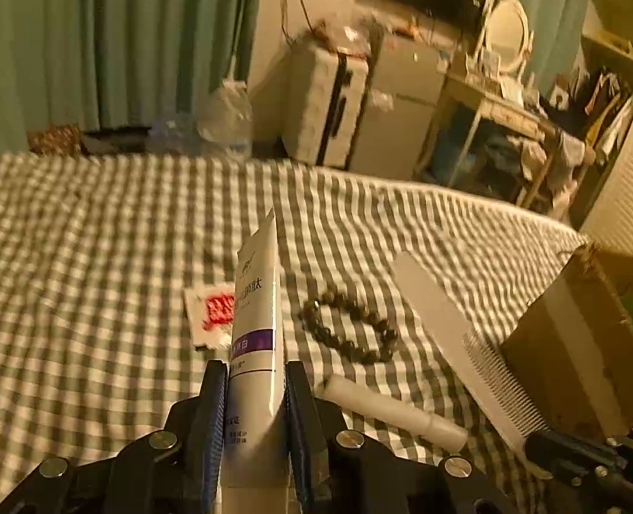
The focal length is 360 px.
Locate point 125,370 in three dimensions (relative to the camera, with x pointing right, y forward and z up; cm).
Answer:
(-13.6, 22.4, -8.2)

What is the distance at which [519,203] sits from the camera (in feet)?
5.451

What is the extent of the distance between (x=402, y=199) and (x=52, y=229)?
16.26 inches

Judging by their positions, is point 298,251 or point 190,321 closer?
point 190,321

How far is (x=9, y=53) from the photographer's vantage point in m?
0.705

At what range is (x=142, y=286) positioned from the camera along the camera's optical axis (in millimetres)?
281

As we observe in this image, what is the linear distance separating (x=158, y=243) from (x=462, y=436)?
0.317 m

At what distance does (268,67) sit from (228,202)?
1.695m

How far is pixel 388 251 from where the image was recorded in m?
0.404

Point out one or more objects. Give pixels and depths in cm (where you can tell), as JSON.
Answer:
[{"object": "tube", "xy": [255, 349], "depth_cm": 11.1}, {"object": "checked cloth", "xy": [45, 325], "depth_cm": 22.1}, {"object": "comb", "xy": [459, 343]}, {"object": "bead bracelet", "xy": [348, 325]}]

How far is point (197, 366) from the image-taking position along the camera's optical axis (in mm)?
247

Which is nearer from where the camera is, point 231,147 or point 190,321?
point 190,321

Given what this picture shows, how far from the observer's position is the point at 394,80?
1.566 meters

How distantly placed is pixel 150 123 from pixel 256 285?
81.85 inches

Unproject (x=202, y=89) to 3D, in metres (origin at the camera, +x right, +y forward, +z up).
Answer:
(-0.591, 1.766, 0.940)

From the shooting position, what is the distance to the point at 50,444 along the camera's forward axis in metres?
0.164

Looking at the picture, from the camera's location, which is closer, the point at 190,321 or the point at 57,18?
the point at 190,321

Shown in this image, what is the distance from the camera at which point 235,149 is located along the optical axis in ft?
4.881
